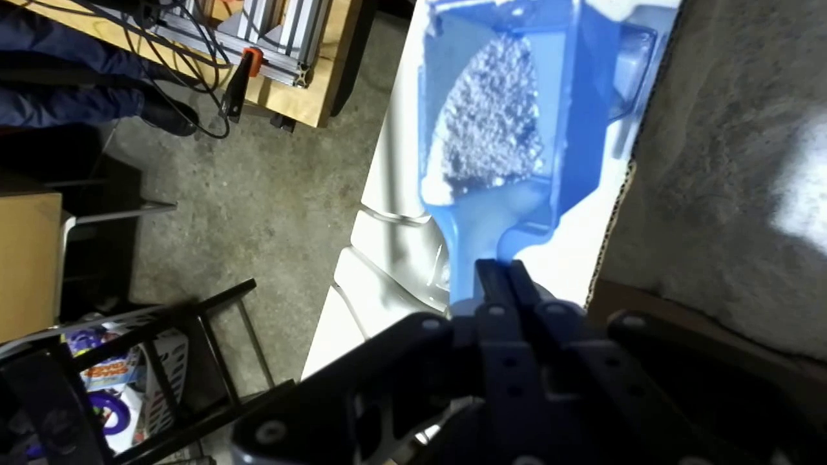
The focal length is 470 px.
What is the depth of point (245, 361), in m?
1.898
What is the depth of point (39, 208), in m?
1.310
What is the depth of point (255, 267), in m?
1.771
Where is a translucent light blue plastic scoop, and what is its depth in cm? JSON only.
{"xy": [521, 105], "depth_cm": 16.7}
